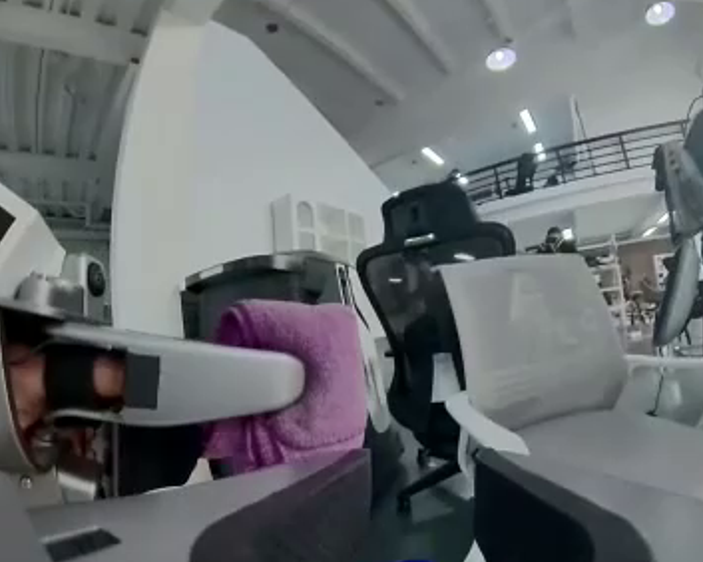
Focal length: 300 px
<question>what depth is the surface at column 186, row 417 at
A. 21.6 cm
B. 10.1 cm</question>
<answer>B. 10.1 cm</answer>
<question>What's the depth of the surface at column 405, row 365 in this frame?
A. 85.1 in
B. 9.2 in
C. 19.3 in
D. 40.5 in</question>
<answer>D. 40.5 in</answer>
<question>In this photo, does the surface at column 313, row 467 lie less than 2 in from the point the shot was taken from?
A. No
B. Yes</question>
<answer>A. No</answer>
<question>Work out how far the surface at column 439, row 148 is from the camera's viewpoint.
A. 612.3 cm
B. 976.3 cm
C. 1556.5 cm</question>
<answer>A. 612.3 cm</answer>
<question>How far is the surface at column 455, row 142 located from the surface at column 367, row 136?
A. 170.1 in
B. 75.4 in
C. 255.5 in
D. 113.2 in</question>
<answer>B. 75.4 in</answer>
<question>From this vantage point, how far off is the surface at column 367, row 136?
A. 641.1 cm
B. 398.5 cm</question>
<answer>A. 641.1 cm</answer>
